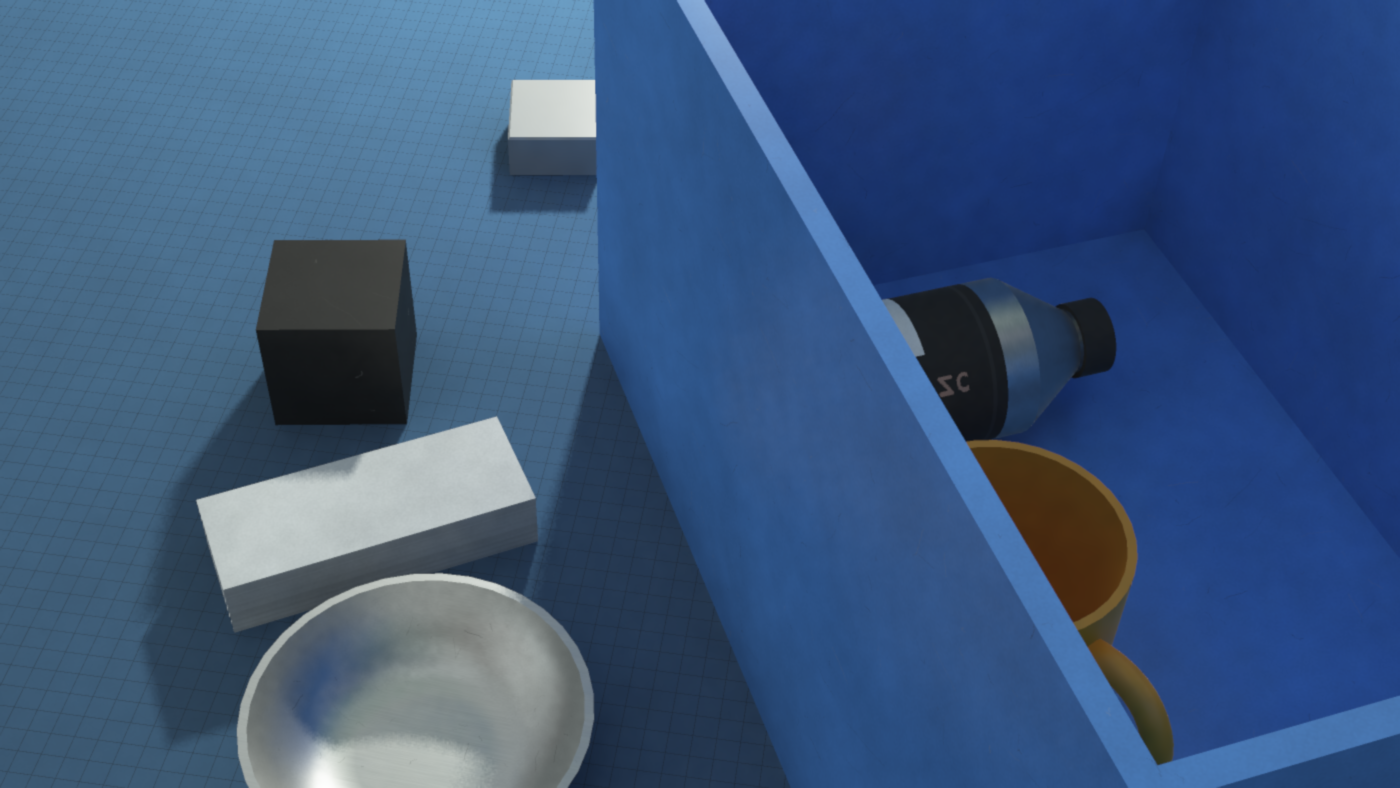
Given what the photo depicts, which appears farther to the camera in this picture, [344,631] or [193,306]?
[193,306]

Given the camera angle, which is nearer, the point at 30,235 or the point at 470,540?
the point at 470,540

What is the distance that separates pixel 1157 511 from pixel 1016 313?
0.311 feet

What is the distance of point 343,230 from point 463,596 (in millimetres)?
236

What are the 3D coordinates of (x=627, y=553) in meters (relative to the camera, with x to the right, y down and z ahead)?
(-0.027, 0.059, 0.660)

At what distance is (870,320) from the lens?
0.429 m

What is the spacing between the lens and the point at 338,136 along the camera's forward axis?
2.733ft

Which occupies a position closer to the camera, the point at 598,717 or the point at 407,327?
the point at 598,717

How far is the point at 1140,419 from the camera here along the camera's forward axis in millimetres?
712

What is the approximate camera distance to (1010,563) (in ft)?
1.237

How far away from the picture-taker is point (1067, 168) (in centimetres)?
75.3

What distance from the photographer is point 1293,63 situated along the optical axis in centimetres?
66.4

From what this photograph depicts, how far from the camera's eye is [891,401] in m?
0.420

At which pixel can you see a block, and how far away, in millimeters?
(338, 332), 667 millimeters

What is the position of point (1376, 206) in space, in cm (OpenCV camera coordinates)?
(24.2, -6.7, 63.4)

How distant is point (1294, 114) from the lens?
0.670 meters

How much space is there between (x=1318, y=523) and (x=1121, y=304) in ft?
0.439

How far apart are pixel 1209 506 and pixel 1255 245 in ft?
0.367
